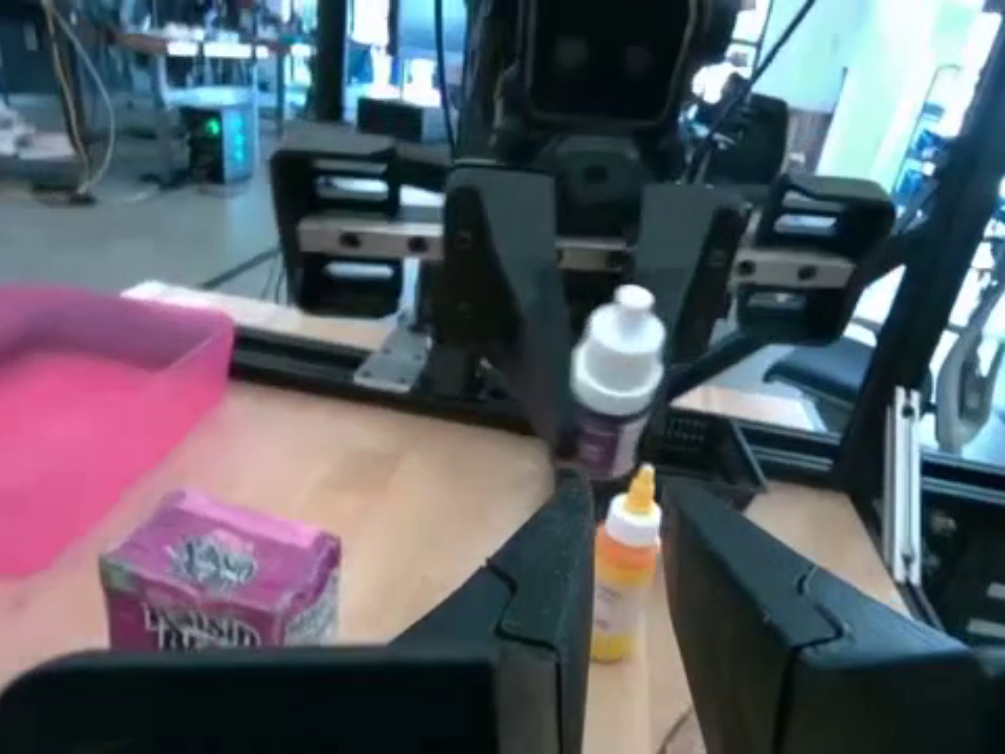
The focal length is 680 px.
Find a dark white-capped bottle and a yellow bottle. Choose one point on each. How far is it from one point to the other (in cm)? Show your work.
Dark white-capped bottle: pixel (618, 355), depth ≈ 13.1 cm
Yellow bottle: pixel (627, 535), depth ≈ 34.6 cm
Offset in the image plane ≈ 8.6 cm
Depth offset = 34.6 - 13.1 = 21.5 cm
Straight-line distance = √(offset in the image plane² + depth offset²) = √(8.6² + 21.5²) = 23.2 cm
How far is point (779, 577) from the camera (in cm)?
7.1
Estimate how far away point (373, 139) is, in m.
0.192
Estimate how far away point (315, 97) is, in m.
1.057
